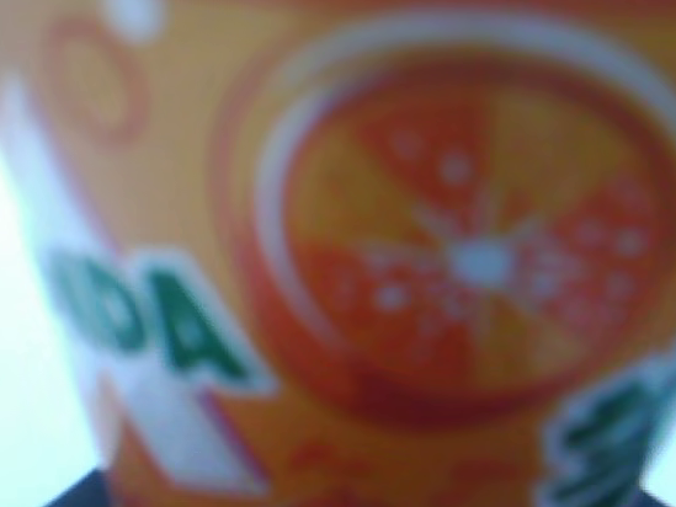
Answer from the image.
**From where this photo was taken, how far away is point 19,426? Roughly is fine. Don't use digits.**
nineteen centimetres

**Depth estimate for point 10,423, please. Roughly is fine. Don't use digits.**
nineteen centimetres

**Not the pixel distance, the real one: how far is point 10,423 from point 35,326? Roughly is fine. Don't use digits.**
four centimetres

**At what distance from the camera does point 35,326 appear? Roughly is fine. Don't use digits.**
twenty-three centimetres

**Camera distance of point 49,442? Roughly is fine. Don't use digits.**
nineteen centimetres

